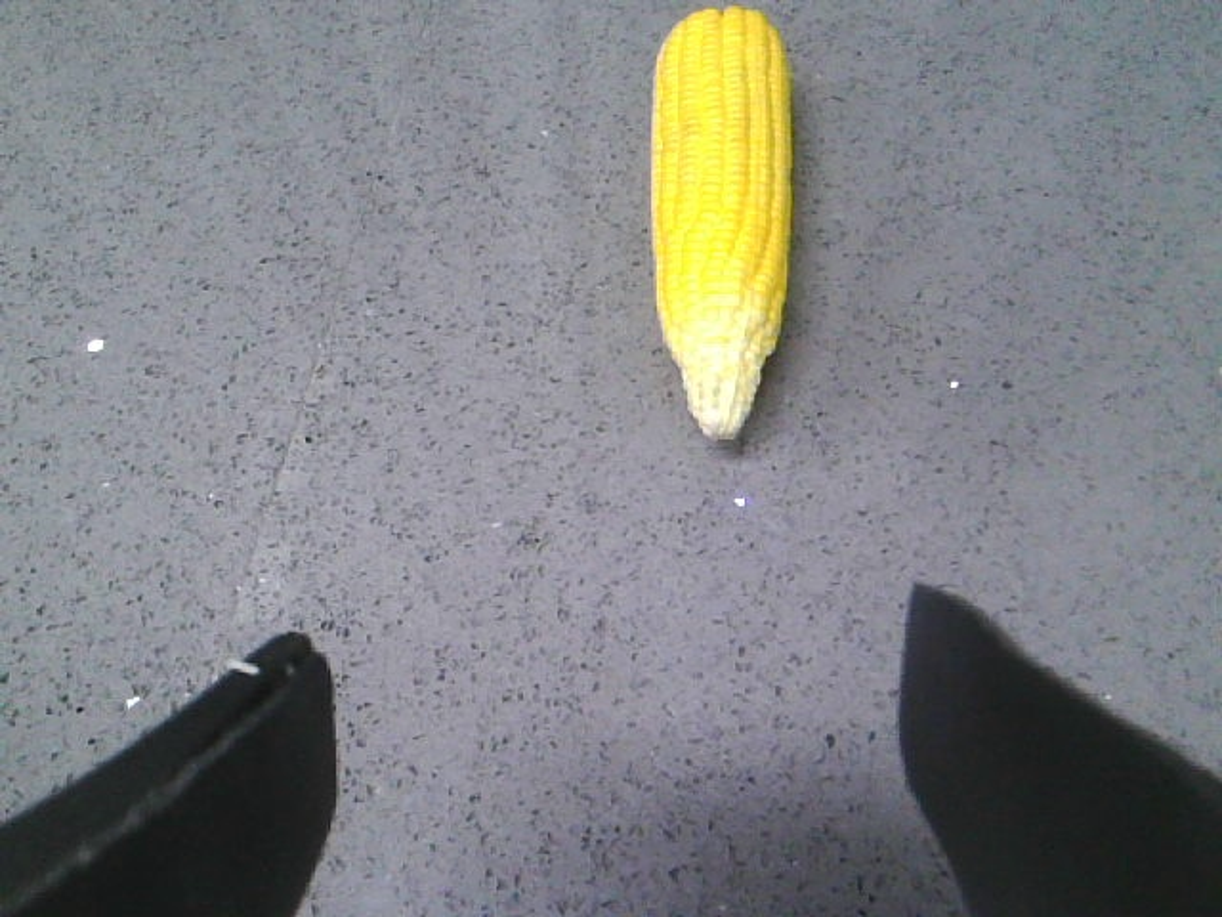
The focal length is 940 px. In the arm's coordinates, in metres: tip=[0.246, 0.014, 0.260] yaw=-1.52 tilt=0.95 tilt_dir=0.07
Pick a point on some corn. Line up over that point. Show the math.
Corn: pixel (722, 199)
Going straight down, the gripper lands at: (648, 892)
Offset right in the image ≈ 0.031 m
Offset up in the image ≈ 0.197 m
Image right, in the arm's axes = (cos(yaw), sin(yaw)) = (cos(-1.52), sin(-1.52)) = (0.051, -0.999)
Image up, in the arm's axes = (-sin(yaw), cos(yaw)) = (0.999, 0.051)
Move = offset right × image right + offset up × image up = 0.031 × (0.051, -0.999) + 0.197 × (0.999, 0.051) = (0.198, -0.021) m
Target = tip + move = (0.246, 0.014) + (0.198, -0.021) = (0.444, -0.007) m
Length of the move = √(0.198² + (-0.021)²) = 0.199 m
Lined up to begin with (within 0.02 m)? 0.199 ≥ 0.02, so no
